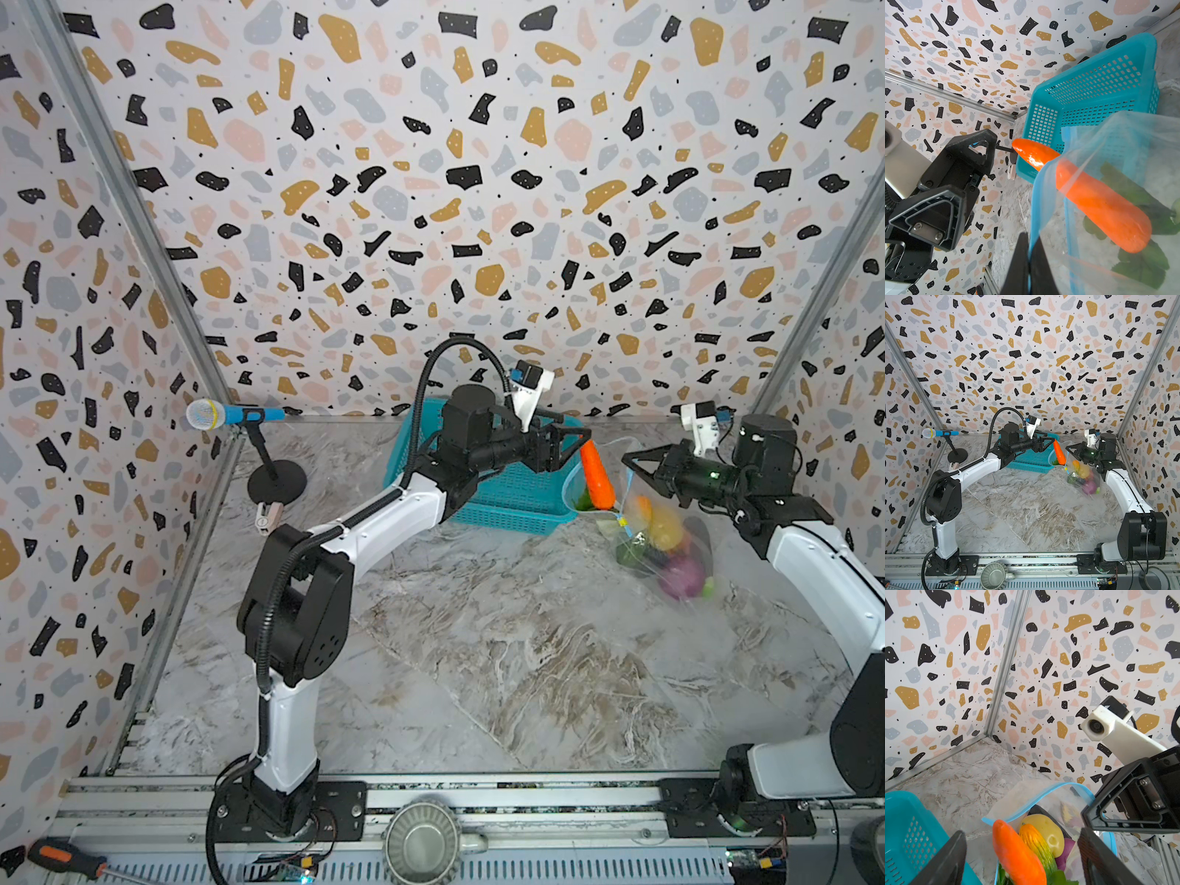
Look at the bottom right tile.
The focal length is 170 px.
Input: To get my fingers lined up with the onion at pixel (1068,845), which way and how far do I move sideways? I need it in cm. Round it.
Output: 10 centimetres to the right
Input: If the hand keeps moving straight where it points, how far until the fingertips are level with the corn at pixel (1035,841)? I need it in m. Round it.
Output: 0.12 metres
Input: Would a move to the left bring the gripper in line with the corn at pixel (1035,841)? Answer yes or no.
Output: No
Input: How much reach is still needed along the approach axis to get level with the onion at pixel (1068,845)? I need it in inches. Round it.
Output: 6 inches
